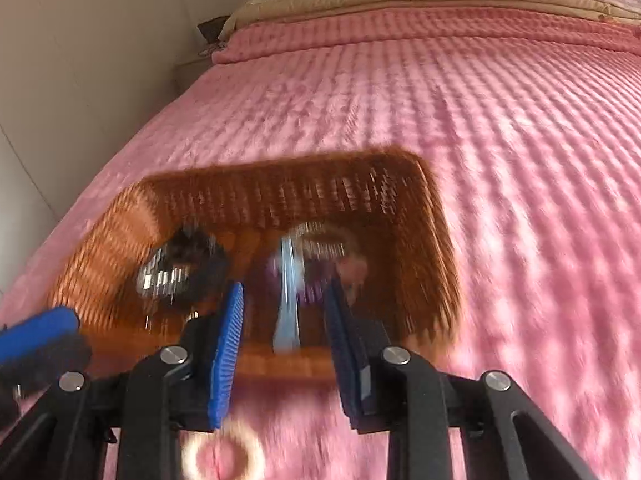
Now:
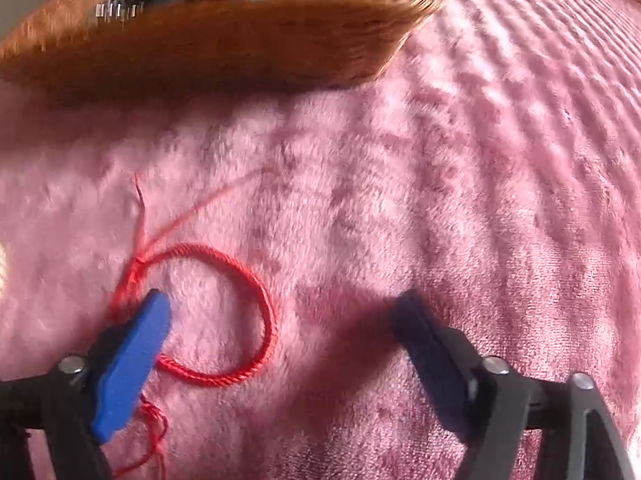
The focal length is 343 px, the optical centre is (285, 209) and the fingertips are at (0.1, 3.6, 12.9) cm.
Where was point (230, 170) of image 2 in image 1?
[279, 457]
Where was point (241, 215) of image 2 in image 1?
out of view
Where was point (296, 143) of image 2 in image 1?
[328, 435]
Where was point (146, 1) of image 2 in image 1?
[191, 265]
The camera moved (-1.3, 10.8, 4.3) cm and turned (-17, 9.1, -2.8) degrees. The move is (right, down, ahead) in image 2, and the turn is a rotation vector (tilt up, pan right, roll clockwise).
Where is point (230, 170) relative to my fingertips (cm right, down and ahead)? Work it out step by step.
Same point in image 1: (279, 457)
Lens distortion: too large to triangulate
Depth ≈ 15.1 cm
Right of the camera = (x − centre x) × depth / focal length = (230 − 285) × 15.1 / 343 = -2.4 cm
Down from the camera = (y − centre y) × depth / focal length = (170 − 209) × 15.1 / 343 = -1.7 cm
From the fingertips = (right, down, depth) − fingertips = (-2.4, -1.7, 15.1) − (0.1, 3.6, 12.9) = (-2.5, -5.3, 2.2) cm
If I closed now, would that point be between the fingertips? no
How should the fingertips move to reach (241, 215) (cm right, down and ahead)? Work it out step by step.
Same point in image 1: out of view, so can't triangulate
Depth ≈ 13.8 cm
Right of the camera = (x − centre x) × depth / focal length = (241 − 285) × 13.8 / 343 = -1.8 cm
Down from the camera = (y − centre y) × depth / focal length = (215 − 209) × 13.8 / 343 = 0.2 cm
From the fingertips = (right, down, depth) − fingertips = (-1.8, 0.2, 13.8) − (0.1, 3.6, 12.9) = (-1.9, -3.4, 0.9) cm
If I closed now, would that point be between the fingertips? no
